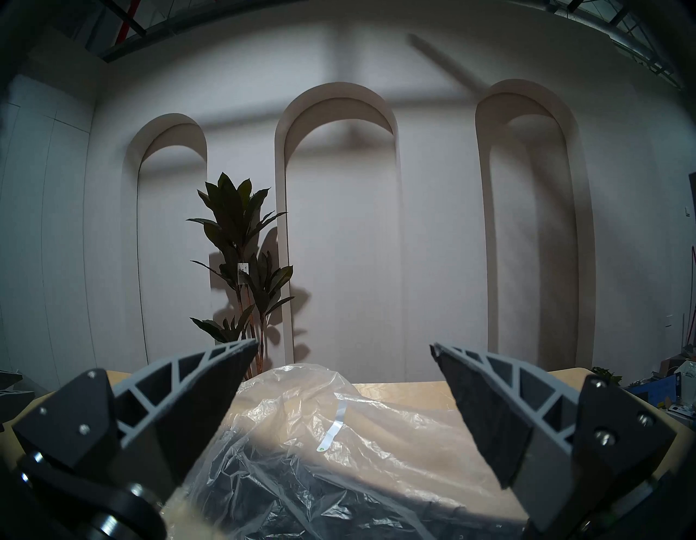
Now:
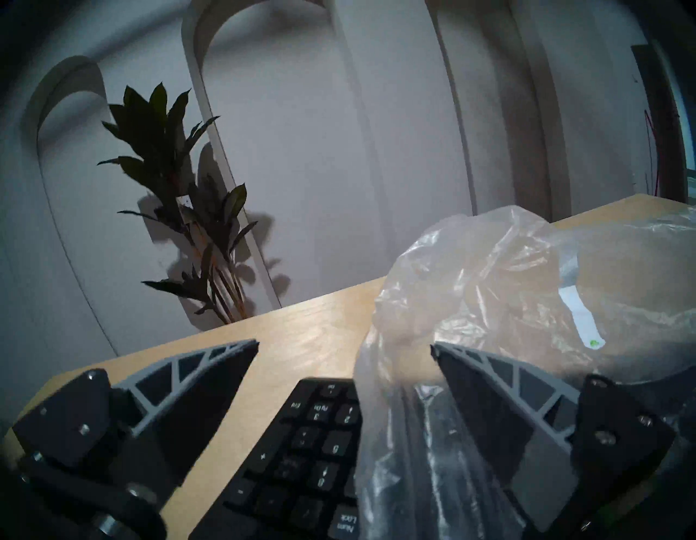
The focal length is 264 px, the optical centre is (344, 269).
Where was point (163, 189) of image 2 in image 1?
[230, 254]
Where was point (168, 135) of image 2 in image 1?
[246, 216]
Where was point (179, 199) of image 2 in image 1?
[239, 265]
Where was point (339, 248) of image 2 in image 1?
[359, 336]
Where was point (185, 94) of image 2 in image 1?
[266, 190]
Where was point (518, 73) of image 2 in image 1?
[561, 209]
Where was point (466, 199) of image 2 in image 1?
[483, 322]
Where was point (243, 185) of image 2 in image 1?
[291, 267]
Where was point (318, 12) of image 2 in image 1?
[387, 139]
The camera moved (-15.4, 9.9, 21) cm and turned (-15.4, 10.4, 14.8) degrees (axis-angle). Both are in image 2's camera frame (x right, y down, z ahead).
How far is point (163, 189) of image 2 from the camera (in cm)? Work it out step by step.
In image 1: (230, 254)
Lens distortion: too large to triangulate
Depth: about 104.6 cm
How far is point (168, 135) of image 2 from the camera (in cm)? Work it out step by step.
In image 1: (246, 216)
Lens distortion: too large to triangulate
Depth: about 102.4 cm
